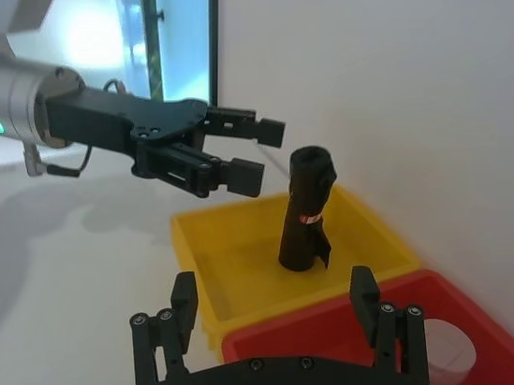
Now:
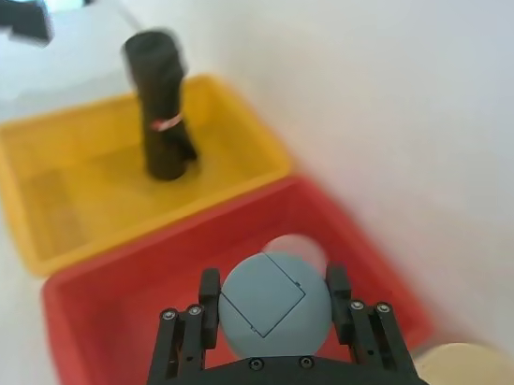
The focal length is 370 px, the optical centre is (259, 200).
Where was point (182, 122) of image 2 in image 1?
[320, 220]
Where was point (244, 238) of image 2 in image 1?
hidden
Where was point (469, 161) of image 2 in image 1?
out of view
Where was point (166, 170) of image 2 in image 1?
[299, 261]
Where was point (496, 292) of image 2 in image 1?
out of view
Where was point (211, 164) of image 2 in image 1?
[335, 260]
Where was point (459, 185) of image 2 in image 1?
out of view
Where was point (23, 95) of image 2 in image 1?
[177, 196]
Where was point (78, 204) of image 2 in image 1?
[224, 284]
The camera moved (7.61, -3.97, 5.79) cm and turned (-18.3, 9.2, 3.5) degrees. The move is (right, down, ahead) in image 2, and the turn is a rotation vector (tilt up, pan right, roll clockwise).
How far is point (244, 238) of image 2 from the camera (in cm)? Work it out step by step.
Same point in image 1: hidden, so can't triangulate
Estimated depth: about 36.4 cm
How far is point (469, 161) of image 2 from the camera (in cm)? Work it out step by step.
Same point in image 1: out of view, so can't triangulate
Estimated depth: about 23.3 cm
